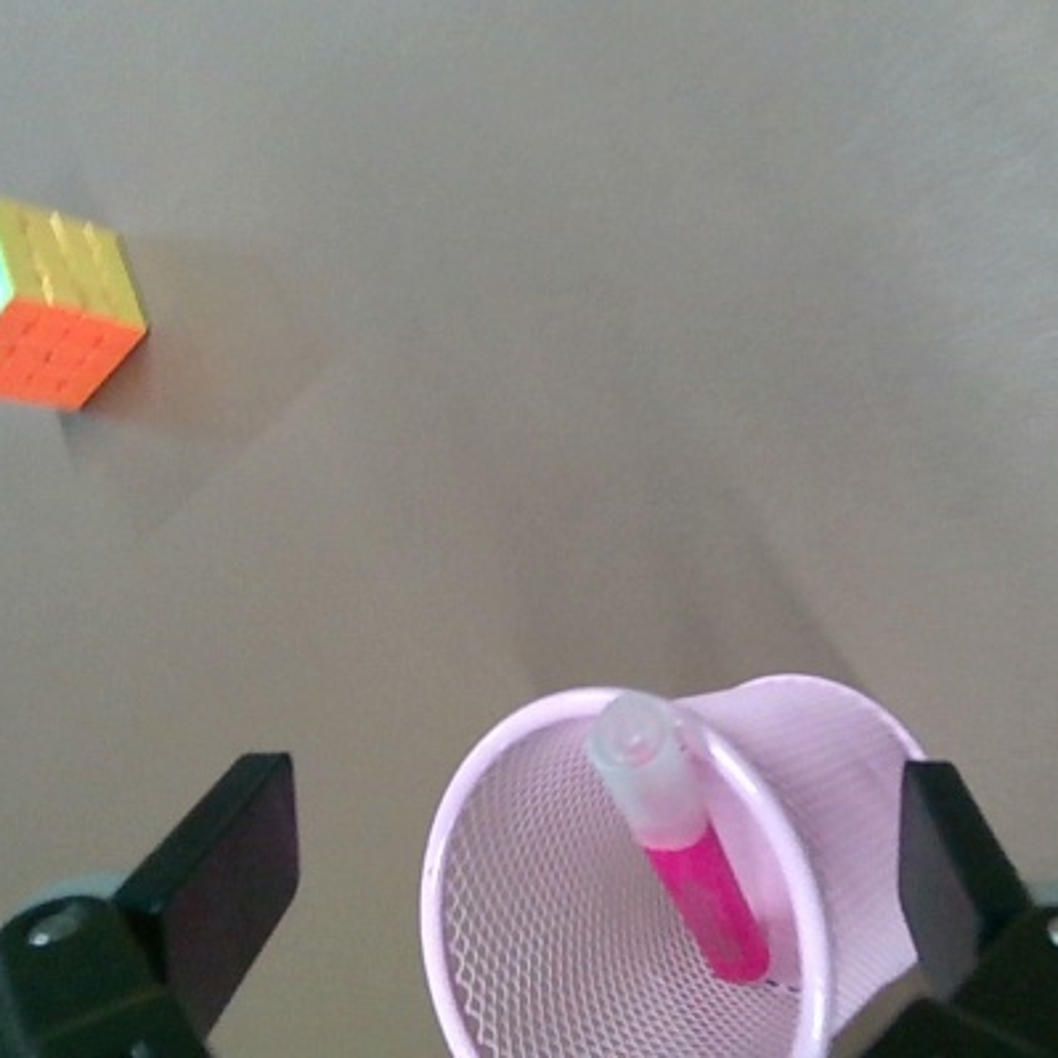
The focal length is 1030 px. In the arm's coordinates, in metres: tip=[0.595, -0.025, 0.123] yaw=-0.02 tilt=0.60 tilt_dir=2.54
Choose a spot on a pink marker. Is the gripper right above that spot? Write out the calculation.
Pink marker: pixel (701, 873)
Where the gripper would land: (673, 802)
Gap right in the image ≈ -0.010 m (as if seen from straight overhead; perspective puts the point's pixel right of the landing spot)
Gap up in the image ≈ -0.018 m
Image right, in the arm's axes = (cos(yaw), sin(yaw)) = (cos(-0.02), sin(-0.02)) = (1.000, -0.020)
Image up, in the arm's axes = (-sin(yaw), cos(yaw)) = (0.020, 1.000)
Move = gap right × image right + gap up × image up = -0.010 × (1.000, -0.020) + (-0.018) × (0.020, 1.000) = (-0.010, -0.018) m
Target = tip + move = (0.595, -0.025) + (-0.010, -0.018) = (0.585, -0.043) m
Distance to move = √((-0.010)² + (-0.018)²) = 0.021 m
Lined up (within 0.02 m)? 0.021 ≥ 0.02, so no
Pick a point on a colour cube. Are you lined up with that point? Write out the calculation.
Colour cube: pixel (30, 300)
Where the gripper would land: (673, 802)
Gap right in the image ≈ -0.306 m
Gap up in the image ≈ 0.167 m
Image right, in the arm's axes = (cos(yaw), sin(yaw)) = (cos(-0.02), sin(-0.02)) = (1.000, -0.020)
Image up, in the arm's axes = (-sin(yaw), cos(yaw)) = (0.020, 1.000)
Move = gap right × image right + gap up × image up = -0.306 × (1.000, -0.020) + 0.167 × (0.020, 1.000) = (-0.303, 0.173) m
Target = tip + move = (0.595, -0.025) + (-0.303, 0.173) = (0.292, 0.148) m
Distance to move = √((-0.303)² + 0.173²) = 0.349 m
Lined up (within 0.02 m)? 0.349 ≥ 0.02, so no
